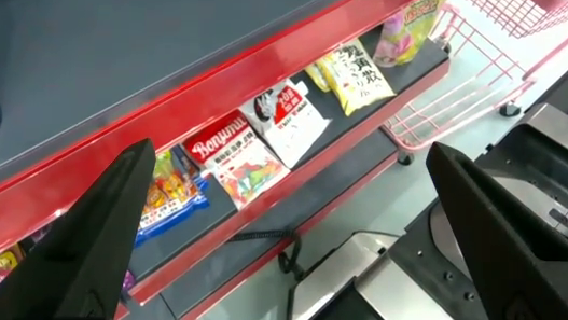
| the pink cart at (x=526, y=23) distance from lens | 30.5 inches |
| Euclidean the spot at pixel (x=540, y=311)–the pink cart at (x=526, y=23) | 35.3 inches |
| farther from lens, the spot at pixel (x=83, y=26) or the spot at pixel (x=208, y=238) | the spot at pixel (x=208, y=238) |
| range the spot at pixel (x=387, y=138) to the spot at pixel (x=208, y=238) | 31.7 inches |
| estimated 3D distance, the spot at pixel (x=235, y=286) to the spot at pixel (x=141, y=113) | 34.2 inches |
| estimated depth of the spot at pixel (x=141, y=113) | 9.4 inches |
| deeper of the spot at pixel (x=235, y=286) and the spot at pixel (x=480, y=124) | the spot at pixel (x=480, y=124) |
